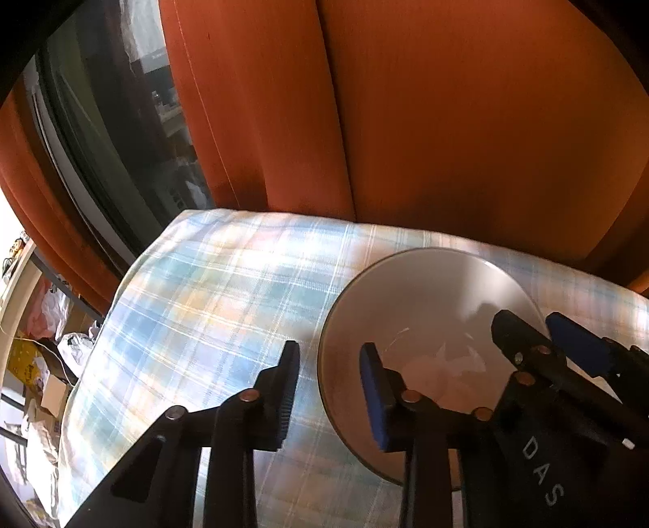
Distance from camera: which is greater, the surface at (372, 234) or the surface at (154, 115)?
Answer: the surface at (154, 115)
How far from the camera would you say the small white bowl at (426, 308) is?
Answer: 15 centimeters
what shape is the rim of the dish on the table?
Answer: round
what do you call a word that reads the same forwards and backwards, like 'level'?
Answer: it's called a palindrome.
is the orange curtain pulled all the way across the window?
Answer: no, there's a gap on the left where the glass shows.
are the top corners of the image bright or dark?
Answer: dark, almost black
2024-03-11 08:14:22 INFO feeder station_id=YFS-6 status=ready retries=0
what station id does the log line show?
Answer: YFS-6
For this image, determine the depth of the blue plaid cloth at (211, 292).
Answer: 22 centimeters
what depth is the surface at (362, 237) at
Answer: 23 centimeters
